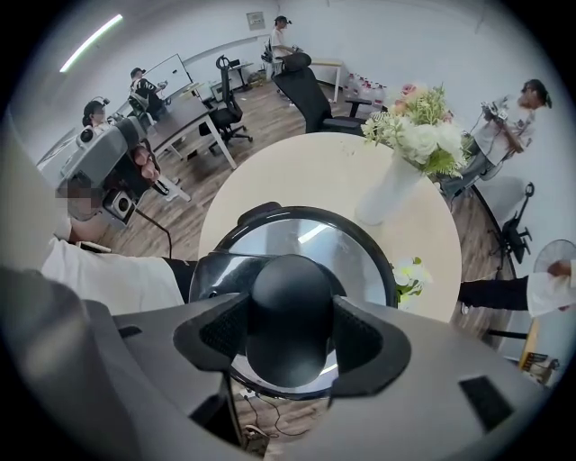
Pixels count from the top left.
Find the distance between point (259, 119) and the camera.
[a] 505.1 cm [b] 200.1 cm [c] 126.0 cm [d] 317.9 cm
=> b
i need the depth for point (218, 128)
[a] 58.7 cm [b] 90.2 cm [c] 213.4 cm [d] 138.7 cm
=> d
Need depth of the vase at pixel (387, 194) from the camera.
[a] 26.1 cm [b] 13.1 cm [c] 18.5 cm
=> a
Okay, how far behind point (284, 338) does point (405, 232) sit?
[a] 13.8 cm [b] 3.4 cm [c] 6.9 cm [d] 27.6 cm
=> d
